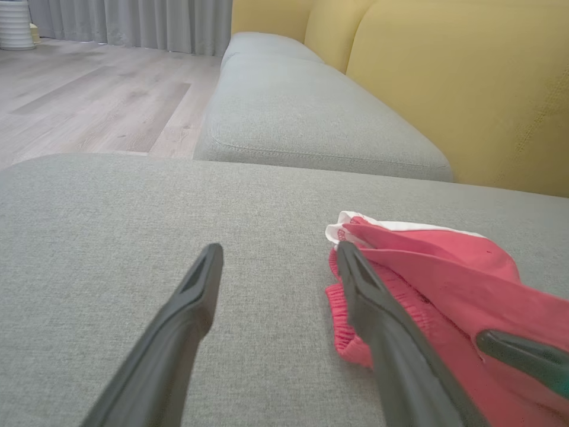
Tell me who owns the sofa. I can't tell who owns the sofa from the photo.
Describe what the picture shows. Dark gripper fingers are over a grey upholstered seat with crumpled pinkish-red and white fabric on the right, while yellow backrests, a pale wood-look floor and a grey curtain appear behind.
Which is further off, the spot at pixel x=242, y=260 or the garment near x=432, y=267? The spot at pixel x=242, y=260.
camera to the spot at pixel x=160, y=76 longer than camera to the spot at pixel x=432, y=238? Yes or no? Yes.
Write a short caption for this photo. A gripper reaches toward crumpled pinkish-red fabric on a grey cushioned seat.
